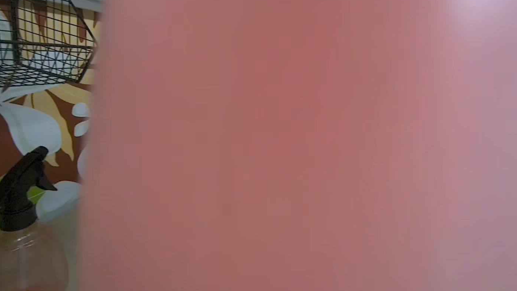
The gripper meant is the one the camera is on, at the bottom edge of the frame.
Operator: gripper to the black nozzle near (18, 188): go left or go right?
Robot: left
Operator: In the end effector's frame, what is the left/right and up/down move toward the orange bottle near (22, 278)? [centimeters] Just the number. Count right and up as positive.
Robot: [-31.0, -19.0]
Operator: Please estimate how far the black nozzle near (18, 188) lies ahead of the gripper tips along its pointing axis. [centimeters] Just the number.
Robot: 17.4
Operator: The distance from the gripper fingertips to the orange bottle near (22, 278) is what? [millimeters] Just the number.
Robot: 388
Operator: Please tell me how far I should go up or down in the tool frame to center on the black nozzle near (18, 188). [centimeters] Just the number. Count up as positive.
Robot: -9.3
